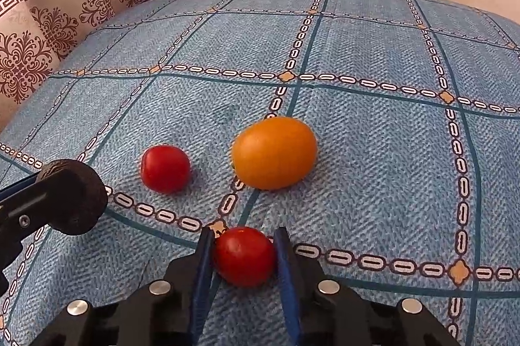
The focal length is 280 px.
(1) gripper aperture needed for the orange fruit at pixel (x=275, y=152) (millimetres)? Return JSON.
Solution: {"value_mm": 43}
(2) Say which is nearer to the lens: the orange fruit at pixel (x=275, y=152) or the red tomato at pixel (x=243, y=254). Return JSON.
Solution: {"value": "red tomato"}
